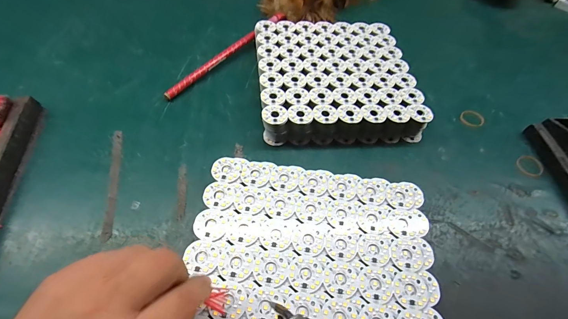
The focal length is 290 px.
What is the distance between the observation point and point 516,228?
0.334 meters

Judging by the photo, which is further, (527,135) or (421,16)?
(421,16)

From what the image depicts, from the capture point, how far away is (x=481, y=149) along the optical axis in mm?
399

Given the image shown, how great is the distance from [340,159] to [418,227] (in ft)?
0.388

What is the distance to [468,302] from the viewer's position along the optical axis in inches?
11.36

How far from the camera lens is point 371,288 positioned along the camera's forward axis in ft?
0.837

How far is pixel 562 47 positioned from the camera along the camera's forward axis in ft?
1.953

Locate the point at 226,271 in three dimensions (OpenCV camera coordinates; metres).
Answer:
(-0.050, 0.096, 0.252)

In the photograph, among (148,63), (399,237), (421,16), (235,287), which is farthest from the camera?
(421,16)

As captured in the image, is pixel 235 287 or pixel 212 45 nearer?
pixel 235 287

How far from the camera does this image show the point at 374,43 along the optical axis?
451mm

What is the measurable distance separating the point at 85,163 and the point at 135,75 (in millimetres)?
158

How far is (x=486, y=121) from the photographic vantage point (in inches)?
16.84

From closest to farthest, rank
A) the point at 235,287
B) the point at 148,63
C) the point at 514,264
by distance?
the point at 235,287 → the point at 514,264 → the point at 148,63

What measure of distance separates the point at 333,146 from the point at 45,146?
13.73 inches

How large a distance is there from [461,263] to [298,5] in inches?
17.30

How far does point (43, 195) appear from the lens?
311 mm

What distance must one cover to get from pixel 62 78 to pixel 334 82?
37.7 cm

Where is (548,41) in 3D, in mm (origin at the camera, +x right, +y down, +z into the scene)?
(545, -244, 602)

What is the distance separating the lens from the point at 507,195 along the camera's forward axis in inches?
14.07

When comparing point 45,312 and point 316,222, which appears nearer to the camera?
point 45,312

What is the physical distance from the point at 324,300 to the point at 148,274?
5.70 inches

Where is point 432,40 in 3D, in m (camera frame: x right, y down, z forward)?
(0.268, -0.214, 0.526)
